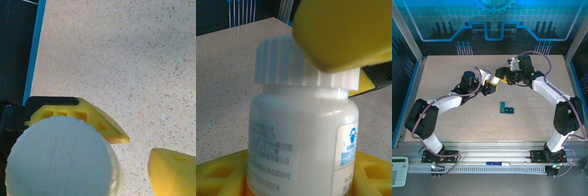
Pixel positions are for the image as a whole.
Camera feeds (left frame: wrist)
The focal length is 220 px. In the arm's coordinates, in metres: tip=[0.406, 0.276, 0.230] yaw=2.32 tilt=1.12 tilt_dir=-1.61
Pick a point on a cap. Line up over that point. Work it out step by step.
Cap: at (60, 163)
Where the gripper would land: (72, 159)
Offset right in the image: about 0.011 m, ignoring height (the point only appears left of the landing spot because of the viewpoint)
Offset up in the image: about 0.001 m
Image right, in the arm's axes = (cos(yaw), sin(yaw)) = (cos(2.32), sin(2.32)) = (-0.681, 0.732)
Image up, in the arm's axes = (-sin(yaw), cos(yaw)) = (-0.732, -0.681)
Move = offset right * image right + offset up * image up = 0.011 * (-0.681, 0.732) + 0.001 * (-0.732, -0.681) = (-0.008, 0.007) m
New position = tip + move = (0.406, 0.276) + (-0.008, 0.007) = (0.398, 0.283) m
Length of the move = sqrt((-0.008)^2 + 0.007^2) = 0.011 m
Lined up already (within 0.02 m)? 0.011 < 0.02, so yes
